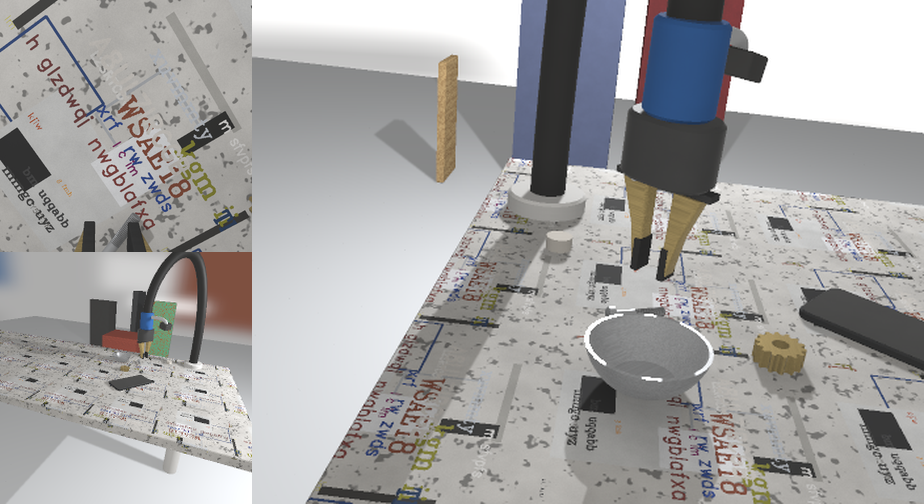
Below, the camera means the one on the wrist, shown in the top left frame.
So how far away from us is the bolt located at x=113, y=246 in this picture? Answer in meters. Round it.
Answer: roughly 0.20 m
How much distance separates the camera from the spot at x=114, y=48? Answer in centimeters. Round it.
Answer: roughly 18 cm
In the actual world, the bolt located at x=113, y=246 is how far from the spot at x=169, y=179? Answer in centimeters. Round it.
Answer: roughly 6 cm
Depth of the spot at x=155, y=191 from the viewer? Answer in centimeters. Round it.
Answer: roughly 20 cm
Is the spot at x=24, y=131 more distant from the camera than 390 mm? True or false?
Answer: false
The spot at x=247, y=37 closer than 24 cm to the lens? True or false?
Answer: true
